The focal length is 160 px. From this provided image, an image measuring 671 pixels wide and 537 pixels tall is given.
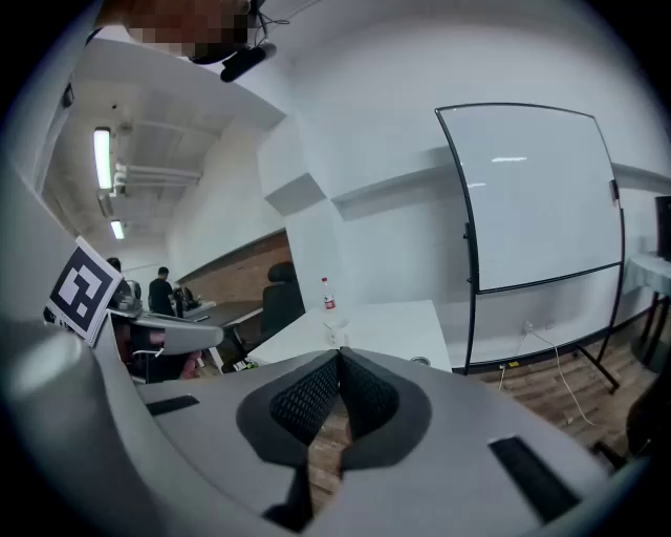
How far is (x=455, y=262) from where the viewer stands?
0.815 meters

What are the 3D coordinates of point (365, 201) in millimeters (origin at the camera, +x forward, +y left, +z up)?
(972, -180, 437)

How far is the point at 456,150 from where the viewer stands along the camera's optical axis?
46.3 centimetres

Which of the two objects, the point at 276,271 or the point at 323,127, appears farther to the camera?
the point at 276,271

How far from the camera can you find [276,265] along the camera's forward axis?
141.2 centimetres

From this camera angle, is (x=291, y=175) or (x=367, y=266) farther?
(x=367, y=266)

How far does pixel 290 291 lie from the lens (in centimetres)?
128.7

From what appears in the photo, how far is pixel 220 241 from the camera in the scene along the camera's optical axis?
1.632m

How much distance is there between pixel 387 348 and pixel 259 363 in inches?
20.77

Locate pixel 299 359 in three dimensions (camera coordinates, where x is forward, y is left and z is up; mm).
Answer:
(90, 24, -56)

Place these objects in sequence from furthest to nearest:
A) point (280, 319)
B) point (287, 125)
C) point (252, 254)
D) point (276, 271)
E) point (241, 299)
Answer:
point (241, 299) → point (252, 254) → point (276, 271) → point (280, 319) → point (287, 125)

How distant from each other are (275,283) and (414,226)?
129.3 cm

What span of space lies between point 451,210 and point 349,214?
24.91 inches

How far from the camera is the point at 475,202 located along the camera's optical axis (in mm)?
484

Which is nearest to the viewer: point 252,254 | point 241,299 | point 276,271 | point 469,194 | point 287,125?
point 469,194

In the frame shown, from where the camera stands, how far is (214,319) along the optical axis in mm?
1311

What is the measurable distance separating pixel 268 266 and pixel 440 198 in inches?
61.31

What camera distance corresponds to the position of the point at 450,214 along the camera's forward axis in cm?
77.7

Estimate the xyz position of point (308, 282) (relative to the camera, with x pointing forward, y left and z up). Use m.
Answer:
(1.079, 0.198, -0.092)

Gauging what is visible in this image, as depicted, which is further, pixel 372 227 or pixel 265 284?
pixel 265 284

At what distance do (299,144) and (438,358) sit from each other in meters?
1.165

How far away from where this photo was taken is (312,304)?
110.2 cm

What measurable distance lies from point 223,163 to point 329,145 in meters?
1.484
